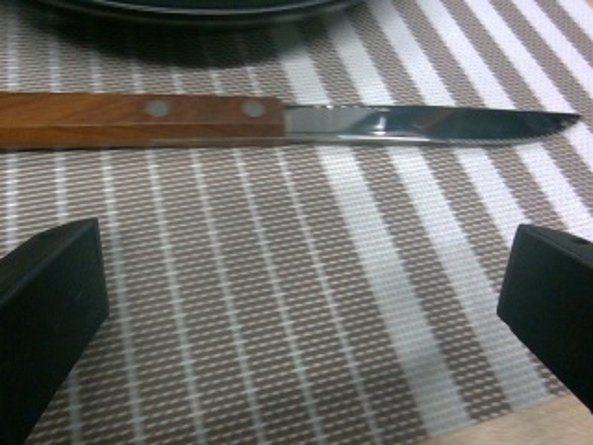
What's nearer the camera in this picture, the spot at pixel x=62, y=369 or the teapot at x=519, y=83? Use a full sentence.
This image doesn't seem to have a teapot in it.
How far back from the lens is the striped placemat at x=262, y=306? Use a full sentence.
The striped placemat at x=262, y=306 sits 10.3 centimeters from the camera.
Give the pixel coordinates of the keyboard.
This photo doesn't show any keyboard.
Answer this for the image: the spot at pixel x=569, y=89 closer to the camera than the spot at pixel x=112, y=210? Return a boolean.
false
Work out how far the spot at pixel x=225, y=232 is from the camera's viewpoint. Use a full sentence.
From the viewpoint of this photo, the spot at pixel x=225, y=232 is 11.0 centimeters away.
